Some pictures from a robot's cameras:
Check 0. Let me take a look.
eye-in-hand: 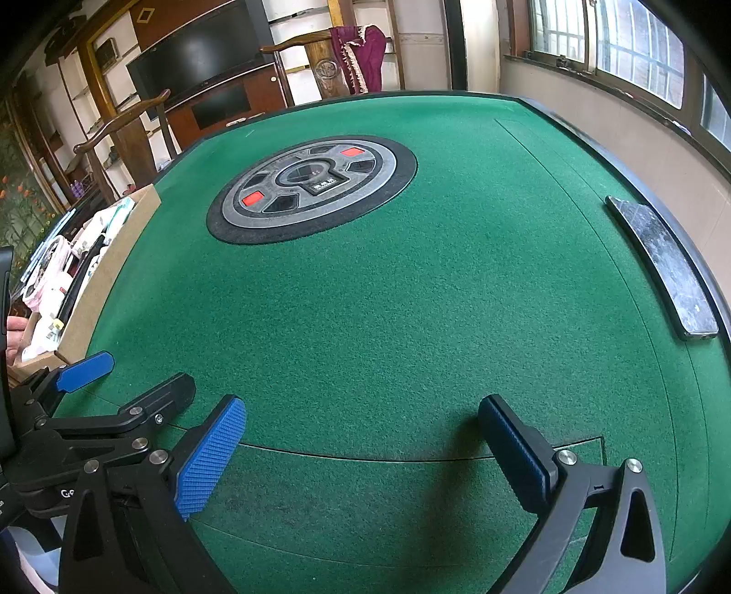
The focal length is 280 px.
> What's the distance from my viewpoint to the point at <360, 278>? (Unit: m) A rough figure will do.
0.18 m
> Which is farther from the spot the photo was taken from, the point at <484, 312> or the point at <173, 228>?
the point at <173, 228>
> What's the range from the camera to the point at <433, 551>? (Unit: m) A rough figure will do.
0.08 m
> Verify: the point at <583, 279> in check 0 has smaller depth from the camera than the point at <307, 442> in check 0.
no
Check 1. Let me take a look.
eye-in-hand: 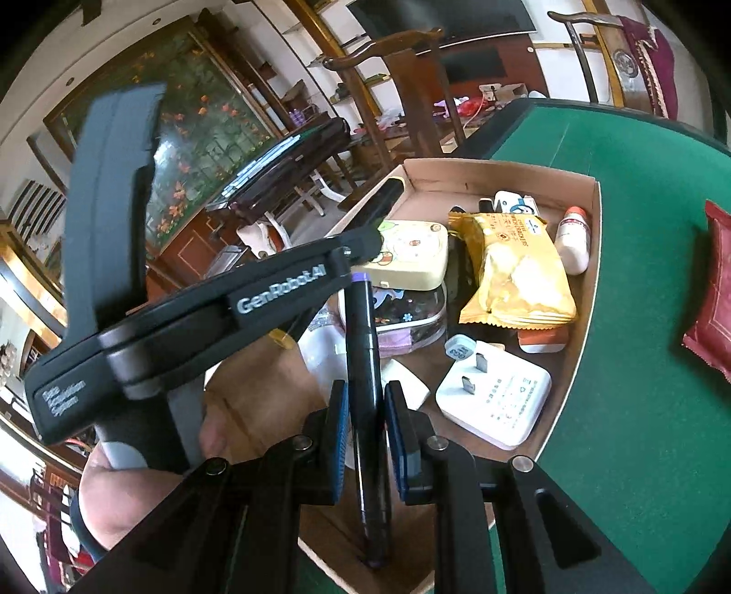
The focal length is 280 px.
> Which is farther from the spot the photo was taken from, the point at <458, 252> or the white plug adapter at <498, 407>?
the point at <458, 252>
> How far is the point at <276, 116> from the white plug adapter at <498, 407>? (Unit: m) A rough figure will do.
3.31 m
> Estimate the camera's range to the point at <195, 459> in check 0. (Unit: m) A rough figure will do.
0.07 m
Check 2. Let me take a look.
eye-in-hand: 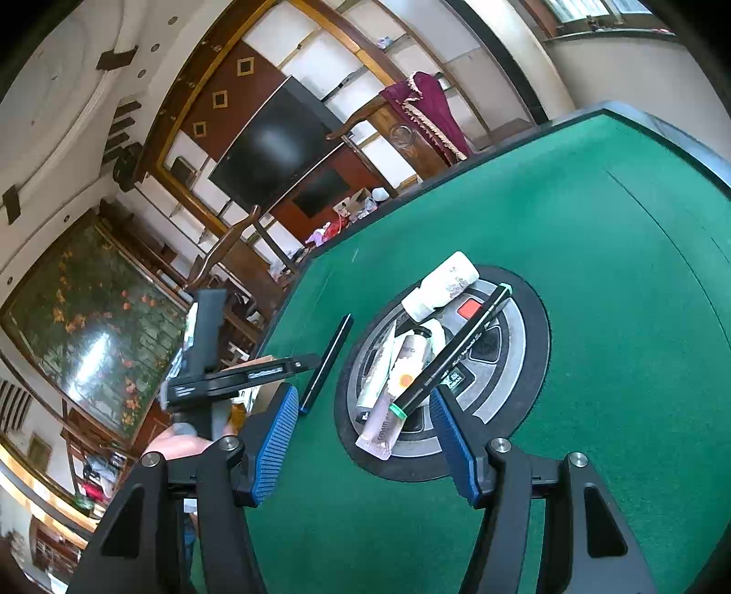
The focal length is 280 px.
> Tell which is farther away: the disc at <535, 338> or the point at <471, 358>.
the point at <471, 358>
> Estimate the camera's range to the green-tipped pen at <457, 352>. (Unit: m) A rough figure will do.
0.22 m
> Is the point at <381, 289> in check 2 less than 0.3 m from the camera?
no
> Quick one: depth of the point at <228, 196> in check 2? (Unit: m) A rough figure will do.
2.23 m
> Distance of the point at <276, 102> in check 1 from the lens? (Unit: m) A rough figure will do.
2.26 m
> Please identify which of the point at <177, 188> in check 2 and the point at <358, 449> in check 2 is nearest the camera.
the point at <358, 449> in check 2
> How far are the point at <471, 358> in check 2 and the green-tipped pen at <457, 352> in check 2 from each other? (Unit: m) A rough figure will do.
0.02 m
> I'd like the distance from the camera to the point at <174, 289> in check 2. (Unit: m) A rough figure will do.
2.83 m
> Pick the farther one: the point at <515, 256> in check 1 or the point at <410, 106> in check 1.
the point at <410, 106> in check 1
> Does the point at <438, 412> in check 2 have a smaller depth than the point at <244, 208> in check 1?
yes
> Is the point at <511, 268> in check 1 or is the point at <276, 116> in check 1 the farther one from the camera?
the point at <276, 116> in check 1
